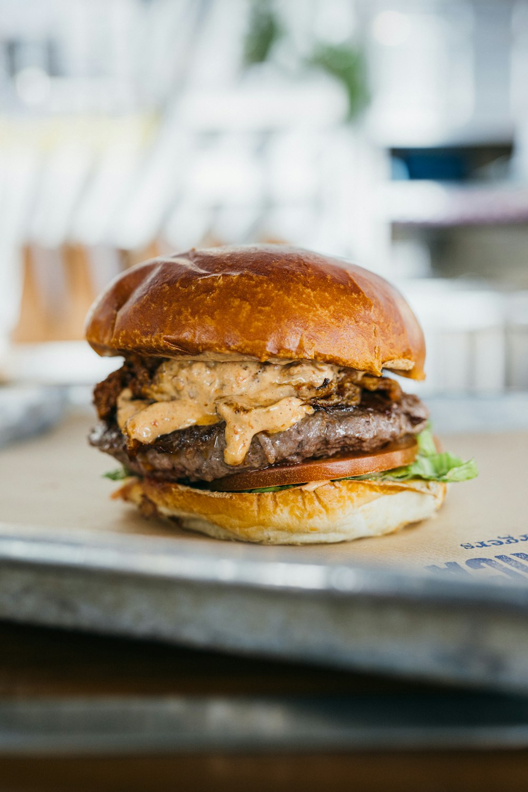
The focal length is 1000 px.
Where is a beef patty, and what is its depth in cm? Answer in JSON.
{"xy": [267, 448], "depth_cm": 31.4}
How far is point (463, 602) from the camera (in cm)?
20.8
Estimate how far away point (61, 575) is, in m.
0.234
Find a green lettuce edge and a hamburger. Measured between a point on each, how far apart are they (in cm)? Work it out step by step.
Green lettuce edge: at (417, 470), depth ≈ 34.5 cm
Hamburger: at (266, 397), depth ≈ 31.5 cm
Offset in the image plane ≈ 5.8 cm
Depth offset = 34.5 − 31.5 = 3.0 cm
Distance = √(offset in the image plane² + depth offset²) = √(5.8² + 3.0²) = 6.5 cm
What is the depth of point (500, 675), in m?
0.209
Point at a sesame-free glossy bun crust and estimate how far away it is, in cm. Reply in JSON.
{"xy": [257, 311], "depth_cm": 30.3}
